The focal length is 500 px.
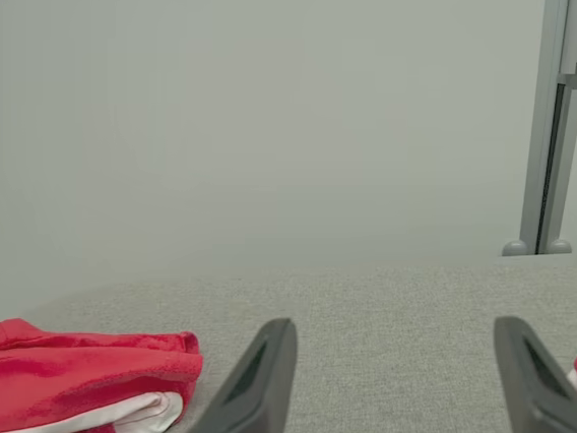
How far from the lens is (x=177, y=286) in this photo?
475 millimetres

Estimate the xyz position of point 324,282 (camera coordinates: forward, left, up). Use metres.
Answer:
(0.435, -0.031, -0.057)

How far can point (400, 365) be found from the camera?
0.971 feet

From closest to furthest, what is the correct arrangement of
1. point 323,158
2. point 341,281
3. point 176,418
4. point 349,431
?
point 349,431 → point 176,418 → point 341,281 → point 323,158

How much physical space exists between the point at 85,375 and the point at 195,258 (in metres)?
0.58

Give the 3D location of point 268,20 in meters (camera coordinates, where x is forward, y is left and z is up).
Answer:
(0.707, 0.020, 0.248)

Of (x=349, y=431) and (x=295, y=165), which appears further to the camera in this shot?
(x=295, y=165)

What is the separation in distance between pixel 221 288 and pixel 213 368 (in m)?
0.13

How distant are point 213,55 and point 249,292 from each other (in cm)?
40.3

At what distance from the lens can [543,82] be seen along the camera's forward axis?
2.199 feet

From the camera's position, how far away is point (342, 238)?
79.7cm

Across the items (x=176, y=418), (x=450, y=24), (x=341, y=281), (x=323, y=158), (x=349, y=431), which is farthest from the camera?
(x=323, y=158)

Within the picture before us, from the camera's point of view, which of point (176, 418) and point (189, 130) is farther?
point (189, 130)

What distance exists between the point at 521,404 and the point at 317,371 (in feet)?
0.78

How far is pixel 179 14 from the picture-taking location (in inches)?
28.42

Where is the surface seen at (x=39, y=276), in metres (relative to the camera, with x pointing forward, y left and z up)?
(0.899, 0.393, -0.103)

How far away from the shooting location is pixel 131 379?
0.27 meters

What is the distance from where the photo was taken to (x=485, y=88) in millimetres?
686

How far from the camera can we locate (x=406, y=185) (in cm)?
75.1

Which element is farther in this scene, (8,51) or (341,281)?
(8,51)

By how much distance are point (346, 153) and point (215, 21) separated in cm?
23.4

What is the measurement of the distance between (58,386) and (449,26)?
0.62m

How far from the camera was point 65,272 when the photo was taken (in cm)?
89.0
